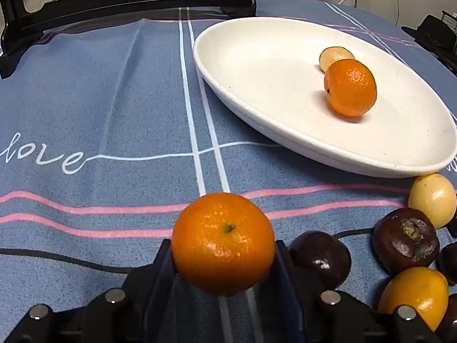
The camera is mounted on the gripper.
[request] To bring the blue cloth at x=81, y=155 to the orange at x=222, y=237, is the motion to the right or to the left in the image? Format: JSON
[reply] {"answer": "right"}
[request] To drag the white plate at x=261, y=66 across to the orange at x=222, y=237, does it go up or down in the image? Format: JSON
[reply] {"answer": "down"}
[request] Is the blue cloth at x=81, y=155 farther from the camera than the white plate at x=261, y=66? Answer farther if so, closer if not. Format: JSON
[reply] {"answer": "closer"}
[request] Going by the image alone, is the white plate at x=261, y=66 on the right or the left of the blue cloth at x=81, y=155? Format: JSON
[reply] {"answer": "right"}
